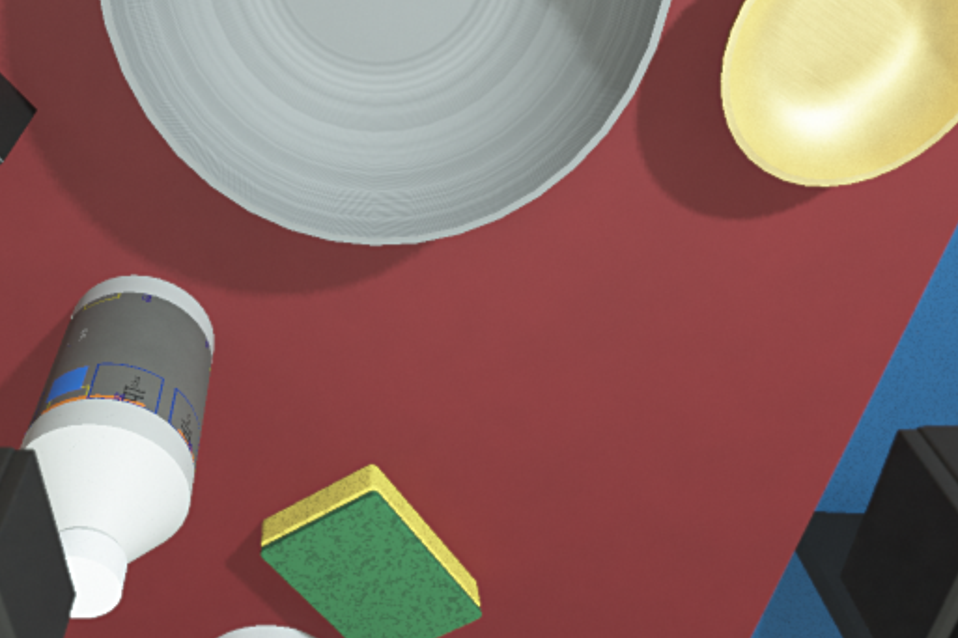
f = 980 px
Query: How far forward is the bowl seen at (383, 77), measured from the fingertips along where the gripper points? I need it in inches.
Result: 12
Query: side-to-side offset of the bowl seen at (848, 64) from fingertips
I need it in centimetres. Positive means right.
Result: +19
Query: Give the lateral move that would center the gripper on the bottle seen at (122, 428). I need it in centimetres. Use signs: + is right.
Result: -10
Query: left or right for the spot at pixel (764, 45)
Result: right
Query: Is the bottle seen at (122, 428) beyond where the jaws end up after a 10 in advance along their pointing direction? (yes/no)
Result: No
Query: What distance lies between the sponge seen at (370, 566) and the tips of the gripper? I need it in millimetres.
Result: 417
